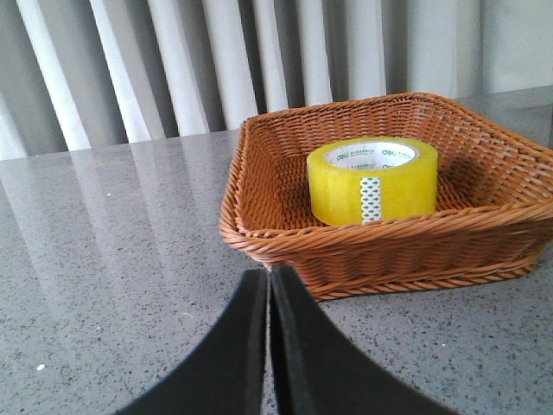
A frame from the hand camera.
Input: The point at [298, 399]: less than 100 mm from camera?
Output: yes
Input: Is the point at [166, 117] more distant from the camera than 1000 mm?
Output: no
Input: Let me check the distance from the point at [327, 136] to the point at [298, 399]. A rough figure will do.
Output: ~489 mm
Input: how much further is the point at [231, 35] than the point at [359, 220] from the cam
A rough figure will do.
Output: ~367 mm
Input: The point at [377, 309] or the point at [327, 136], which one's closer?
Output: the point at [377, 309]
